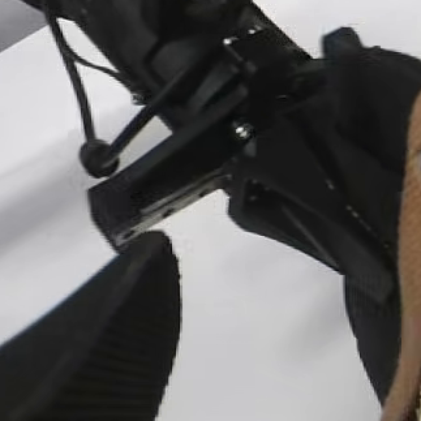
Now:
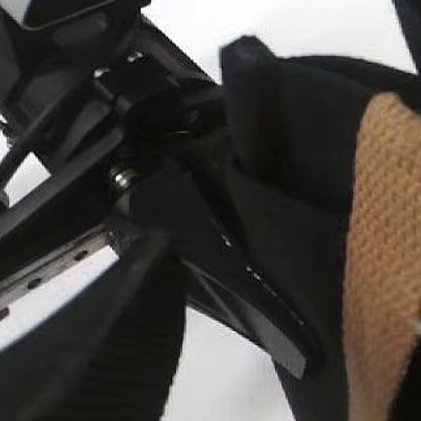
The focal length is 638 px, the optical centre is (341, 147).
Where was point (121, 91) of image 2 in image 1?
[248, 57]
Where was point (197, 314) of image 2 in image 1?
[257, 263]
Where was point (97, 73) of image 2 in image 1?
[226, 41]
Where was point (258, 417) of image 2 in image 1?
[318, 350]
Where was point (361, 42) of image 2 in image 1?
[407, 32]
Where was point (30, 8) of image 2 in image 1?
out of view
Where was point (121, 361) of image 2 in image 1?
on the gripper
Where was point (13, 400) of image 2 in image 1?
on the gripper
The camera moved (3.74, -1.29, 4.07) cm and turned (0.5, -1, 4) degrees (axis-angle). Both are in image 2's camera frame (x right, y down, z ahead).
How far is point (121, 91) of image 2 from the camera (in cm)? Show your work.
Same point in image 1: (248, 57)
Lens distortion: small
With the camera's turn undone = (248, 57) rotated by (-0.5, 1, -4) degrees = (254, 69)
Parallax in x = 254 - 121 = 133 px
Pixels from centre = 254 - 341 = -87 px
Depth = (focal length · move right - pixels from centre · move ahead) / parallax = (638 · 3.74 - (-87) · 4.07) / 133 = (2386.12 - (-354.09)) / 133 = 2740.21 / 133 = 20.6 cm
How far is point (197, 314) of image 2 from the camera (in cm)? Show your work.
Same point in image 1: (257, 263)
Lens distortion: small
With the camera's turn undone = (257, 263) rotated by (-0.5, 1, -4) degrees = (277, 274)
Parallax in x = 277 - 197 = 80 px
Pixels from centre = 277 - 341 = -64 px
Depth = (focal length · move right - pixels from centre · move ahead) / parallax = (638 · 3.74 - (-64) · 4.07) / 80 = (2386.12 - (-260.48)) / 80 = 2646.6 / 80 = 33.1 cm
